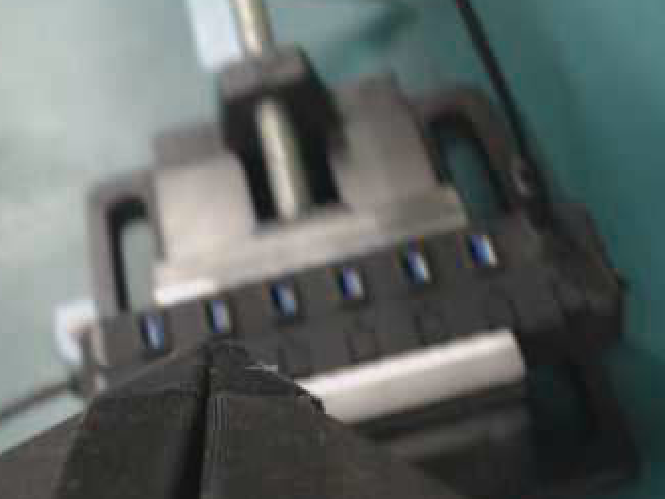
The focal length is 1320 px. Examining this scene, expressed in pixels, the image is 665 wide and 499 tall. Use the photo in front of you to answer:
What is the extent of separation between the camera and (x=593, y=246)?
0.400 meters

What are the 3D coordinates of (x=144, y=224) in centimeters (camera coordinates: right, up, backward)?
(-7.4, 1.0, -51.7)

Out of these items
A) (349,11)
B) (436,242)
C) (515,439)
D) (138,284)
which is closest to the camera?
(515,439)

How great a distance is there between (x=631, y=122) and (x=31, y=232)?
0.773 ft

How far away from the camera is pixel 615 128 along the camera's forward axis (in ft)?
1.662

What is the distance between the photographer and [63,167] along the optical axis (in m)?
0.542

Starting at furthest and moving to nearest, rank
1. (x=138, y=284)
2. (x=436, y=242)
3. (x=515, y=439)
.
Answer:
(x=138, y=284), (x=436, y=242), (x=515, y=439)

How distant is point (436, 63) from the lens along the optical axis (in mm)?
549

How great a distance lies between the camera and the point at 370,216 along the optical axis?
42.3cm

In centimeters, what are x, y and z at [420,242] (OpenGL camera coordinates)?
(2.7, 0.2, -41.1)

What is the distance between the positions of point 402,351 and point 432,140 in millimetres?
142

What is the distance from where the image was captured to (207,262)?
1.377 ft

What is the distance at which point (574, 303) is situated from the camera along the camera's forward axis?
1.269 ft

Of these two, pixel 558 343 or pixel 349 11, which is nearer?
pixel 558 343

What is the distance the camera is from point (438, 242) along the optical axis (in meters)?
0.410

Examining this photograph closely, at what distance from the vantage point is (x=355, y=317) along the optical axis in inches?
15.54

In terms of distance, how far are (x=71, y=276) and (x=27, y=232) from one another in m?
0.034

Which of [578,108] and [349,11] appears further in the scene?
[349,11]

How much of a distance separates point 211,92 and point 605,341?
0.227 m

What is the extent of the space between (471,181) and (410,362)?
139 millimetres

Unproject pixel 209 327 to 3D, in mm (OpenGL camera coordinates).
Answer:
(-37, -24, -398)

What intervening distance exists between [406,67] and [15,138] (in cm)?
16.7
